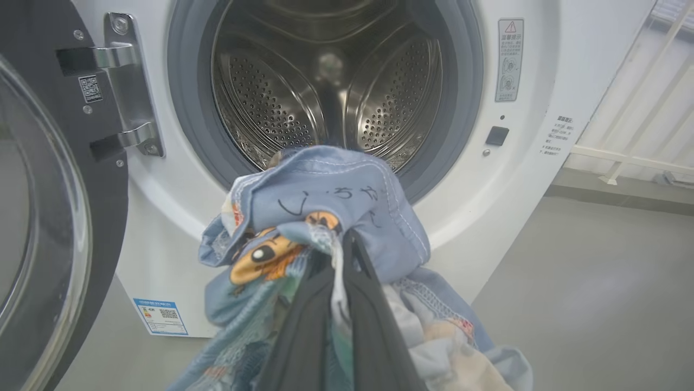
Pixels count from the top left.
- Guess how far the door hinge at (128,81) is from the lens. Measure in millimetres.
= 219
- Tell me the distance between the camera and the spot at (166,41). Measure in millimetres.
= 224
- Is the spot at (514,295) more remote from the camera than the spot at (220,103)? Yes or no?
= yes
- Would you say the spot at (534,299) or the spot at (442,101) is farther from the camera?
= spot at (534,299)
